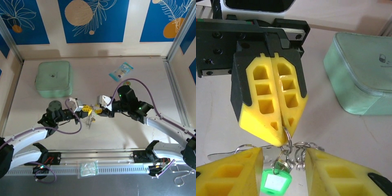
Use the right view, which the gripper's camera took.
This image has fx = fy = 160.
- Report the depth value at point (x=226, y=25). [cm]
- Looks like 11.1 centimetres.
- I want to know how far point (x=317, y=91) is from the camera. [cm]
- Looks like 43.0 centimetres.
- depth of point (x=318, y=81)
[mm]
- That's 454 millimetres.
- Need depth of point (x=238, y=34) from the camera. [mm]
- It's 114 millimetres away.
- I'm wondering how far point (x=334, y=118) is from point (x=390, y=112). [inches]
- ~5.8 inches
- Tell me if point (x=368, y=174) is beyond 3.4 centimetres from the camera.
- yes
